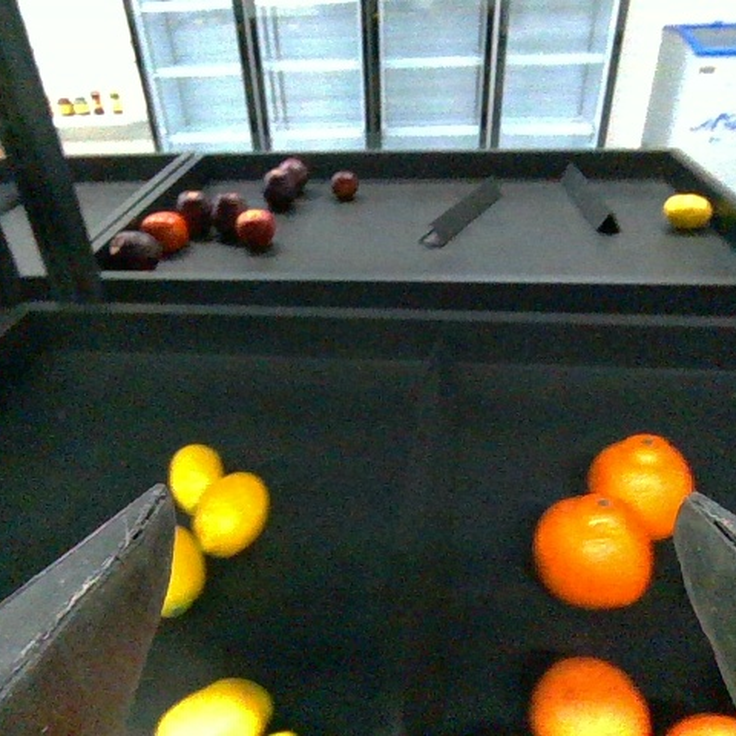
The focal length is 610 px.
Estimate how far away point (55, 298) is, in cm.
93.8
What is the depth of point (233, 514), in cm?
56.4
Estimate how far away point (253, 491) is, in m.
0.589
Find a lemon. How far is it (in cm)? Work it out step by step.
Location: (232, 512)
Endpoints: (211, 554), (252, 473)
Size in pixels = sqrt((252 - 211)^2 + (554 - 473)^2) = 91 px
True size ≈ 8.5 cm
Depth = focal length * true size / size in pixels = 610 * 8.5 / 91 = 57.0 cm
